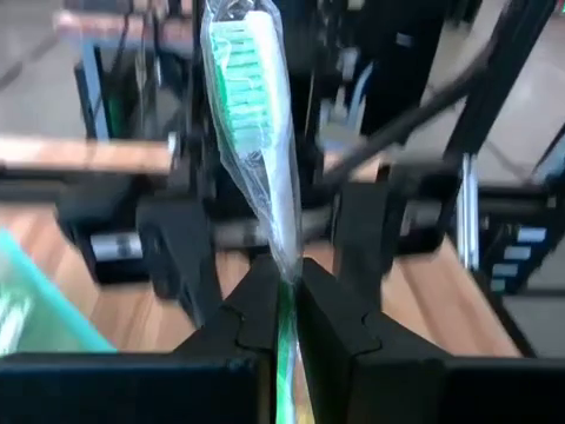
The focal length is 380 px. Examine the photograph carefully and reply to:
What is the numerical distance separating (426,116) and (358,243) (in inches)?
16.24

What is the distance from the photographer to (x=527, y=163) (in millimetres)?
2583

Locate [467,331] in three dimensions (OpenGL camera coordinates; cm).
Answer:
(21.4, -13.9, -45.8)

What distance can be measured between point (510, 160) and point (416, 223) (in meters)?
2.790

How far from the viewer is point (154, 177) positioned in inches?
23.27

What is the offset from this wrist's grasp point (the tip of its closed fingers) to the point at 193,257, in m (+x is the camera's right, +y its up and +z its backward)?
(-0.036, 0.002, -0.039)

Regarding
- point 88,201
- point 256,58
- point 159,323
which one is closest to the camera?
point 256,58

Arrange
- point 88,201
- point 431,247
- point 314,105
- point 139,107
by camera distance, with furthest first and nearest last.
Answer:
point 139,107, point 431,247, point 314,105, point 88,201

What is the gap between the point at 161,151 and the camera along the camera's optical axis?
0.660 meters

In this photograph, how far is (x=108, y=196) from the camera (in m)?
0.162

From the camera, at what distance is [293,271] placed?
94 mm

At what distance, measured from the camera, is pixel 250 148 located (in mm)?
97

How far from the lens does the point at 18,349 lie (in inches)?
13.31

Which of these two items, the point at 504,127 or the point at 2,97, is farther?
the point at 504,127

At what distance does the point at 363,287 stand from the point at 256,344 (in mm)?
93

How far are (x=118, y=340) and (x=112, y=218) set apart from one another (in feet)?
0.895

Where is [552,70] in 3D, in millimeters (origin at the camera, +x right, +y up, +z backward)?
(2759, 1455, -4134)

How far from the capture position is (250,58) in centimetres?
9.6

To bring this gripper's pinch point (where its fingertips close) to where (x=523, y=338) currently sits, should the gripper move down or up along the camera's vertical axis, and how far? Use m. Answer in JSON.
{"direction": "down", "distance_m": 0.126}

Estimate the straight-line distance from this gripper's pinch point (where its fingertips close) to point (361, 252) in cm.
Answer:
5.5

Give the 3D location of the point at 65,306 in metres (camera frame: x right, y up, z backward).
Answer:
(-0.202, -0.088, -0.337)

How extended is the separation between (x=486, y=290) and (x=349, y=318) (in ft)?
1.690

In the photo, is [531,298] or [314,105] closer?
[314,105]

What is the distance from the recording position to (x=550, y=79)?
12.793 feet

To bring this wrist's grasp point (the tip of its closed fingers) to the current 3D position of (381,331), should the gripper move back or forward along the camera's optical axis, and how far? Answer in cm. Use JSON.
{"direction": "back", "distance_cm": 4.4}

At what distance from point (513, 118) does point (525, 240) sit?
2.923 m

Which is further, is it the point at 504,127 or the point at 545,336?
the point at 504,127
